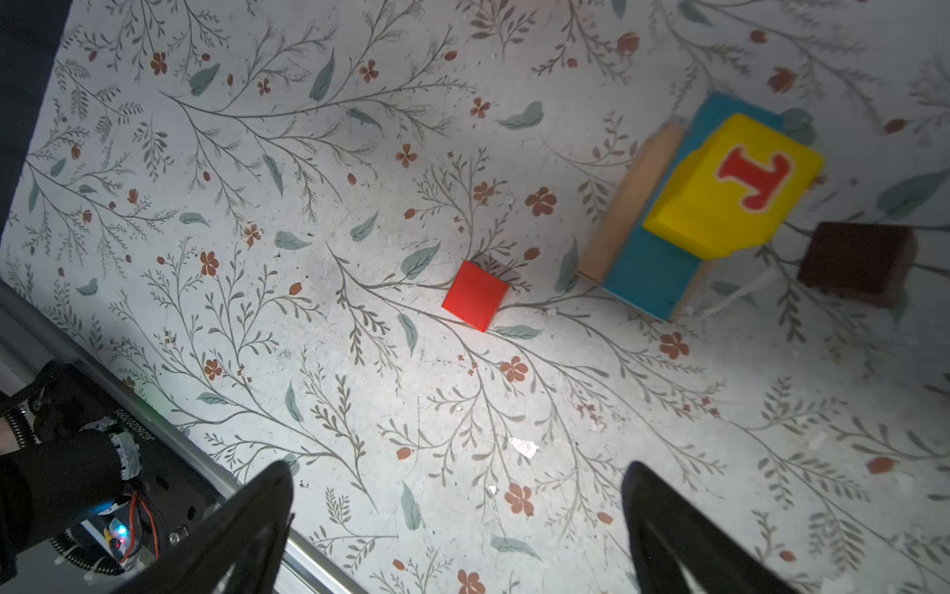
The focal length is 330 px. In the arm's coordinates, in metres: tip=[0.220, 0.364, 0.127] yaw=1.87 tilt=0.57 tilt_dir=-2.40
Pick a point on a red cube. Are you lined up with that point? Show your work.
Red cube: pixel (473, 300)
Going straight down, the gripper lands at: (504, 385)
Gap right in the image ≈ -0.016 m
Gap up in the image ≈ 0.050 m
Image right, in the arm's axes = (cos(yaw), sin(yaw)) = (cos(1.87), sin(1.87)) = (-0.295, 0.956)
Image up, in the arm's axes = (-sin(yaw), cos(yaw)) = (-0.956, -0.295)
Move = gap right * image right + gap up * image up = -0.016 * (-0.295, 0.956) + 0.050 * (-0.956, -0.295) = (-0.043, -0.030) m
Target = tip + move = (0.220, 0.364) + (-0.043, -0.030) = (0.177, 0.334) m
Distance to move = sqrt((-0.043)^2 + (-0.030)^2) = 0.052 m
Lined up (within 0.02 m)? 0.052 >= 0.02, so no
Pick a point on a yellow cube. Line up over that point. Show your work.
Yellow cube: pixel (734, 190)
Going straight down, the gripper lands at: (504, 385)
Gap right in the image ≈ 0.082 m
Gap up in the image ≈ 0.080 m
Image right, in the arm's axes = (cos(yaw), sin(yaw)) = (cos(1.87), sin(1.87)) = (-0.295, 0.956)
Image up, in the arm's axes = (-sin(yaw), cos(yaw)) = (-0.956, -0.295)
Move = gap right * image right + gap up * image up = 0.082 * (-0.295, 0.956) + 0.080 * (-0.956, -0.295) = (-0.101, 0.055) m
Target = tip + move = (0.220, 0.364) + (-0.101, 0.055) = (0.119, 0.419) m
Distance to move = sqrt((-0.101)^2 + 0.055^2) = 0.115 m
Lined up before moving (within 0.02 m)? 0.115 >= 0.02, so no
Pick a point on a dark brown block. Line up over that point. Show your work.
Dark brown block: pixel (849, 252)
Going straight down, the gripper lands at: (504, 385)
Gap right in the image ≈ 0.163 m
Gap up in the image ≈ 0.069 m
Image right, in the arm's axes = (cos(yaw), sin(yaw)) = (cos(1.87), sin(1.87)) = (-0.295, 0.956)
Image up, in the arm's axes = (-sin(yaw), cos(yaw)) = (-0.956, -0.295)
Move = gap right * image right + gap up * image up = 0.163 * (-0.295, 0.956) + 0.069 * (-0.956, -0.295) = (-0.114, 0.135) m
Target = tip + move = (0.220, 0.364) + (-0.114, 0.135) = (0.106, 0.499) m
Distance to move = sqrt((-0.114)^2 + 0.135^2) = 0.177 m
Lined up before moving (within 0.02 m)? 0.177 >= 0.02, so no
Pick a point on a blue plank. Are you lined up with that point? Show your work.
Blue plank: pixel (651, 275)
Going straight down, the gripper lands at: (504, 385)
Gap right in the image ≈ 0.070 m
Gap up in the image ≈ 0.059 m
Image right, in the arm's axes = (cos(yaw), sin(yaw)) = (cos(1.87), sin(1.87)) = (-0.295, 0.956)
Image up, in the arm's axes = (-sin(yaw), cos(yaw)) = (-0.956, -0.295)
Move = gap right * image right + gap up * image up = 0.070 * (-0.295, 0.956) + 0.059 * (-0.956, -0.295) = (-0.077, 0.050) m
Target = tip + move = (0.220, 0.364) + (-0.077, 0.050) = (0.143, 0.414) m
Distance to move = sqrt((-0.077)^2 + 0.050^2) = 0.092 m
Lined up (within 0.02 m)? 0.092 >= 0.02, so no
